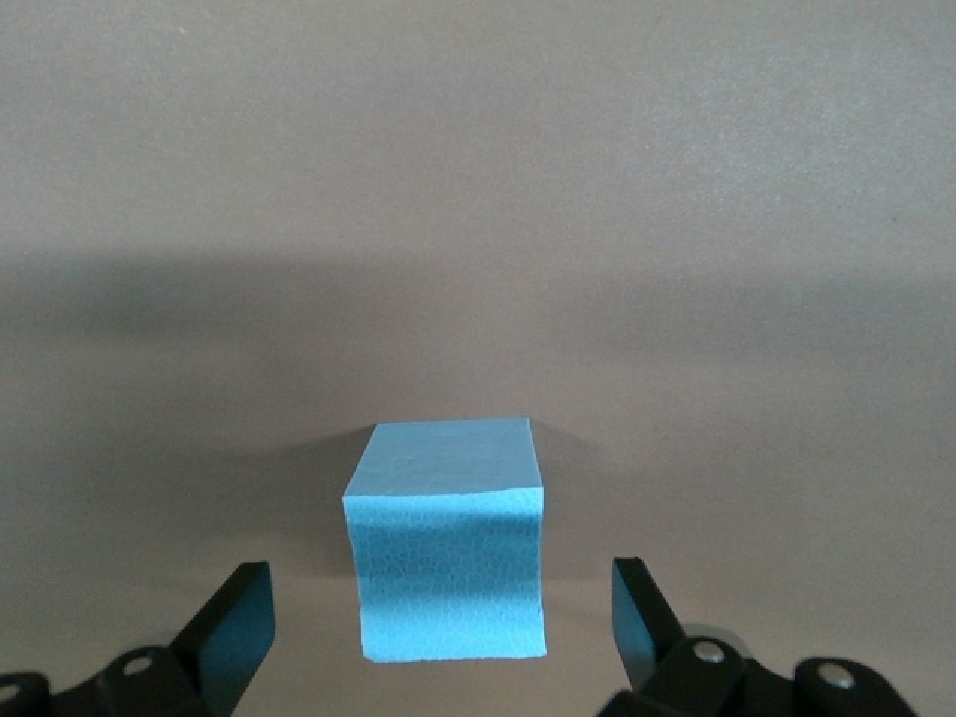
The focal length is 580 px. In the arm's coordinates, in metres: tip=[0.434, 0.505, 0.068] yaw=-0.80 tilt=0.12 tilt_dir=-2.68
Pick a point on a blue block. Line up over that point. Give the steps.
Blue block: pixel (447, 539)
Where the gripper would land: (444, 565)
Offset right in the image ≈ 0.001 m
Offset up in the image ≈ 0.008 m
Image right, in the arm's axes = (cos(yaw), sin(yaw)) = (cos(-0.80), sin(-0.80)) = (0.697, -0.717)
Image up, in the arm's axes = (-sin(yaw), cos(yaw)) = (0.717, 0.697)
Move = offset right × image right + offset up × image up = 0.001 × (0.697, -0.717) + 0.008 × (0.717, 0.697) = (0.006, 0.005) m
New position = tip + move = (0.434, 0.505) + (0.006, 0.005) = (0.440, 0.510) m
Distance to move = √(0.006² + 0.005²) = 0.008 m
Lined up before moving (within 0.02 m)? 0.008 < 0.02, so yes
